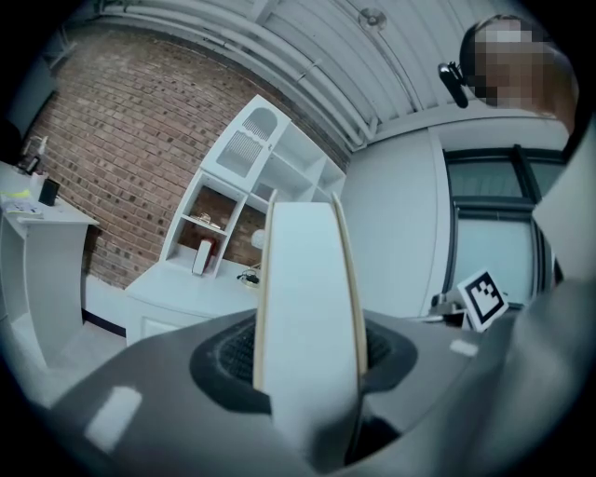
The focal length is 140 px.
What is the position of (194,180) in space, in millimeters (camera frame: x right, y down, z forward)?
(-540, -291, 579)

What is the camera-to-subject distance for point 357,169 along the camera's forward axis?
1620mm

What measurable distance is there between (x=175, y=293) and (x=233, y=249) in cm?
65.9

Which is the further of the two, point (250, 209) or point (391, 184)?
point (391, 184)

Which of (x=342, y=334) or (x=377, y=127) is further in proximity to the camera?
(x=377, y=127)

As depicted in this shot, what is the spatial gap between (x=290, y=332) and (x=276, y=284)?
2.8 cm

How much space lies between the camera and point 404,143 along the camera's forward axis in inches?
47.00

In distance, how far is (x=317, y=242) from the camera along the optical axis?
91mm

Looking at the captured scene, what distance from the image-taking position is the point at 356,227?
4.368ft

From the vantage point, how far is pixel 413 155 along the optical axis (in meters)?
1.08

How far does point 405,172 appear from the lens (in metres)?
1.11

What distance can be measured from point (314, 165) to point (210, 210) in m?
0.92

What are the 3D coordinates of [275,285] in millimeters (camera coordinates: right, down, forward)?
(-15, 29, 80)

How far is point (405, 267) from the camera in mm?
877

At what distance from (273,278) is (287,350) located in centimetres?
4.2

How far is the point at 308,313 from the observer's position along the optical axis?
7.1 centimetres

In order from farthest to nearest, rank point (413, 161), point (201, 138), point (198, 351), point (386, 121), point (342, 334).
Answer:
1. point (386, 121)
2. point (413, 161)
3. point (201, 138)
4. point (342, 334)
5. point (198, 351)

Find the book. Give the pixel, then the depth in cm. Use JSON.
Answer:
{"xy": [303, 290], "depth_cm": 7.7}
